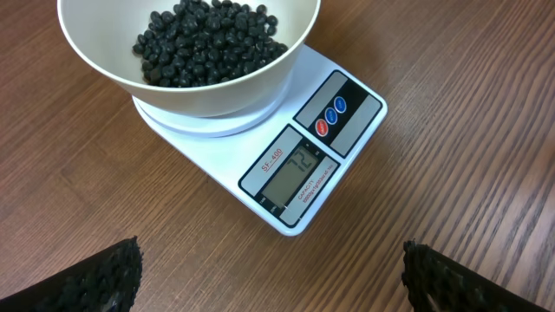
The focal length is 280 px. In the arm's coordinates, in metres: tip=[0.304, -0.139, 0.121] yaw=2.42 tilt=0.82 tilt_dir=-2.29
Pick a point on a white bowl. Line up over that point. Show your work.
White bowl: at (102, 24)
Where the gripper would land: (277, 261)
Error right in the picture ~ -0.130 m
Error up in the picture ~ 0.163 m
Picture right, in the arm's axes = (cos(yaw), sin(yaw)) = (cos(2.42), sin(2.42)) = (-0.751, 0.661)
Picture up, in the arm's axes = (-sin(yaw), cos(yaw)) = (-0.661, -0.751)
Move = error right * picture right + error up * picture up = -0.130 * (-0.751, 0.661) + 0.163 * (-0.661, -0.751) = (-0.010, -0.208) m
Target = tip + move = (0.304, -0.139) + (-0.010, -0.208) = (0.294, -0.347) m
Length of the move = sqrt((-0.010)**2 + (-0.208)**2) = 0.208 m
Lined up before moving (within 0.02 m)? 0.208 >= 0.02, so no
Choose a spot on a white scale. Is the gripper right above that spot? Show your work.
White scale: at (276, 150)
Where the gripper would land: (277, 261)
Error right in the picture ~ -0.001 m
Error up in the picture ~ 0.084 m
Picture right, in the arm's axes = (cos(yaw), sin(yaw)) = (cos(2.42), sin(2.42)) = (-0.751, 0.661)
Picture up, in the arm's axes = (-sin(yaw), cos(yaw)) = (-0.661, -0.751)
Move = error right * picture right + error up * picture up = -0.001 * (-0.751, 0.661) + 0.084 * (-0.661, -0.751) = (-0.055, -0.064) m
Target = tip + move = (0.304, -0.139) + (-0.055, -0.064) = (0.249, -0.203) m
Length of the move = sqrt((-0.055)**2 + (-0.064)**2) = 0.084 m
Lined up (within 0.02 m)? 0.084 >= 0.02, so no
